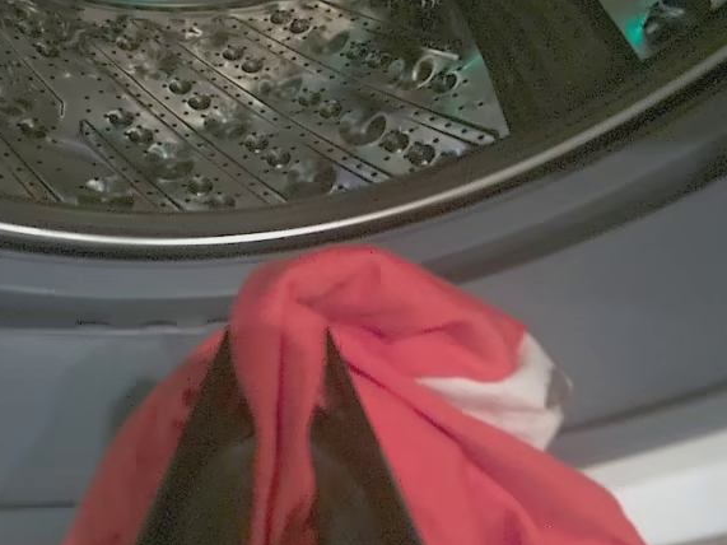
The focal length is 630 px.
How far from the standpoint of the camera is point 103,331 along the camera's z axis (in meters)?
0.182

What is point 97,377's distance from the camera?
0.173 meters

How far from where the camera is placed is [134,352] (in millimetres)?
182

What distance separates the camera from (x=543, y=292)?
0.609ft

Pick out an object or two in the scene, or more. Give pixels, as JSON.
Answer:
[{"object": "clothes", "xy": [492, 541]}]

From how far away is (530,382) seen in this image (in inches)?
5.20

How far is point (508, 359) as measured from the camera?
128mm
